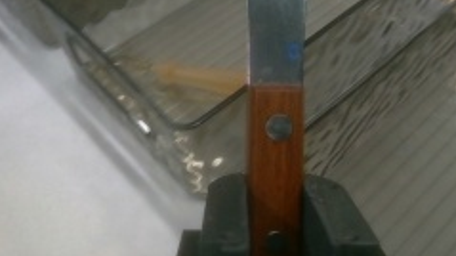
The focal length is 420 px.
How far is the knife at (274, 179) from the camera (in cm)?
8.6
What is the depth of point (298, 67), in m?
0.081
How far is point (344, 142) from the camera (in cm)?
23.3
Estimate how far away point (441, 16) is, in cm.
21.6
